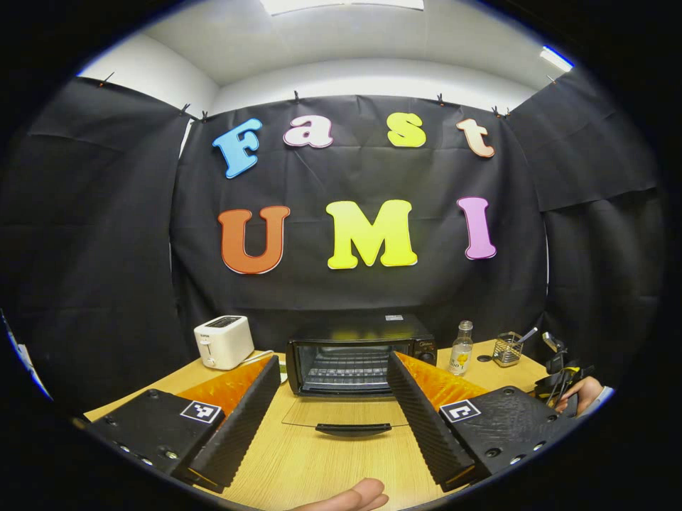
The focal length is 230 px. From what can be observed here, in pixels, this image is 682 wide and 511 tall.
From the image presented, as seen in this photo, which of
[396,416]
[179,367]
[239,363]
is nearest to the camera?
[396,416]

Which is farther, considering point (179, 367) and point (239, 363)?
point (179, 367)

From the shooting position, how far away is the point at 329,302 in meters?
0.811

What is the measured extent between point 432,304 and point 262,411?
80.7 centimetres

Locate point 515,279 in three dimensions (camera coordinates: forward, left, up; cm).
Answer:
(76.8, -75.8, -11.6)

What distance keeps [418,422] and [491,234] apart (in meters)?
0.946

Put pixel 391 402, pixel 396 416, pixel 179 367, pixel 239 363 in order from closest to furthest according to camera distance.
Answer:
pixel 396 416
pixel 391 402
pixel 239 363
pixel 179 367

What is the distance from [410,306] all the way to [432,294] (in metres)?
0.098

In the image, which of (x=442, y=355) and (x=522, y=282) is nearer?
(x=442, y=355)

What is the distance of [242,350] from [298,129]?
1074 millimetres

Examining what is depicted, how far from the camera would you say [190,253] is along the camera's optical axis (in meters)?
0.834

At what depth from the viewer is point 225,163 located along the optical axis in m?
0.899

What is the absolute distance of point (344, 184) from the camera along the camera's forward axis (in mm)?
868

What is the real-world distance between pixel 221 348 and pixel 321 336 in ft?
1.085

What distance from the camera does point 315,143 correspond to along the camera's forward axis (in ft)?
2.964

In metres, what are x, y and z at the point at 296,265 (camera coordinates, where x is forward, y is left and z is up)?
(0.833, 0.165, -0.043)

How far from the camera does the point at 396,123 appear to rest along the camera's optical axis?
0.888 metres

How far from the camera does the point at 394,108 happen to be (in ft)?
2.914

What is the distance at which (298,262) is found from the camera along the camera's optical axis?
2.737 ft

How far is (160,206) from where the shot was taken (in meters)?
0.739

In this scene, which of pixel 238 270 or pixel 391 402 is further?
pixel 238 270

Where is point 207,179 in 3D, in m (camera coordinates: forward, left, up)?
(0.881, 0.627, 0.409)

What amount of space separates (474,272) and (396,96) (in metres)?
1.066
